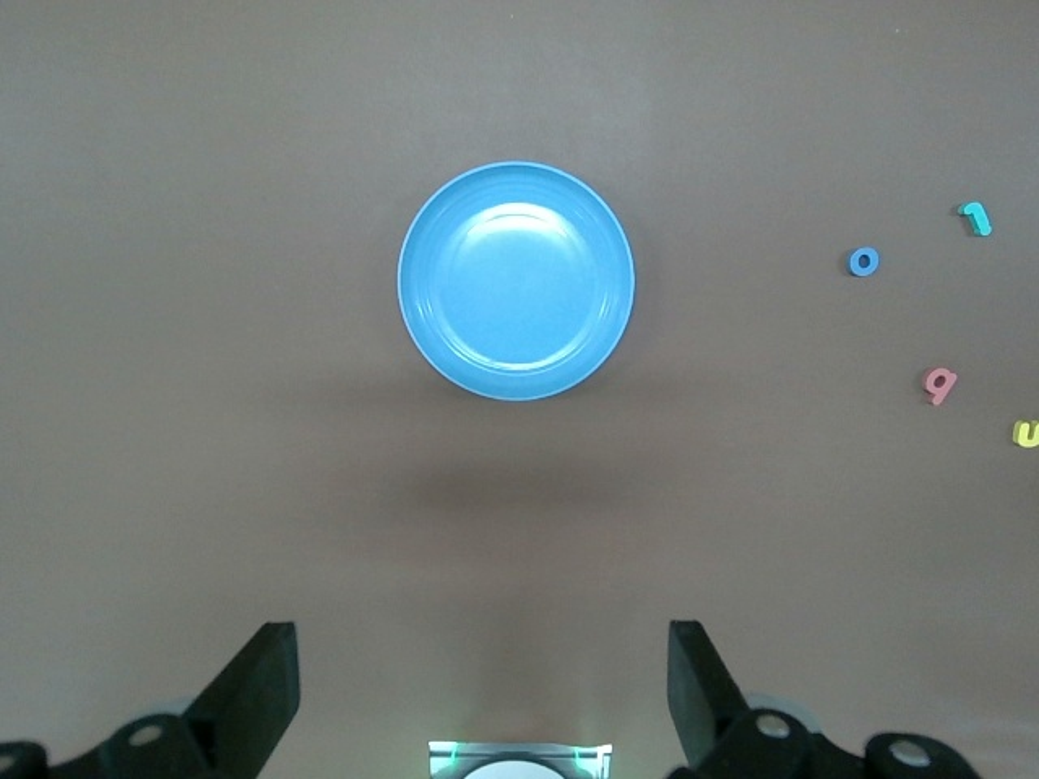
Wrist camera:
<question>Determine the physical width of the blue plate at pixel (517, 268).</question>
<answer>About 19.6cm</answer>
